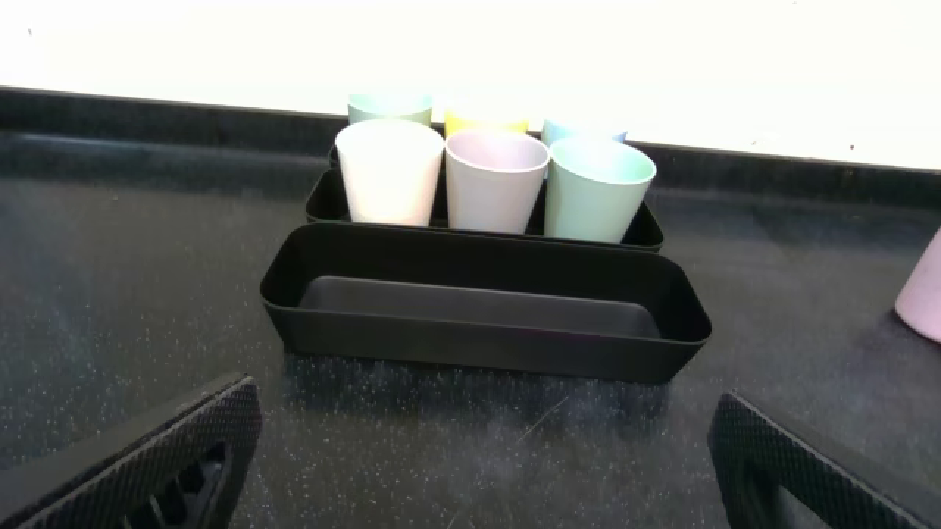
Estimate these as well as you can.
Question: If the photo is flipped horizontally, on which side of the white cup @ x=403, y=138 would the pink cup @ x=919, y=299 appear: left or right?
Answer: left

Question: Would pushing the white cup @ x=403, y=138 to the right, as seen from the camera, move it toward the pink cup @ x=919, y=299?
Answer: yes

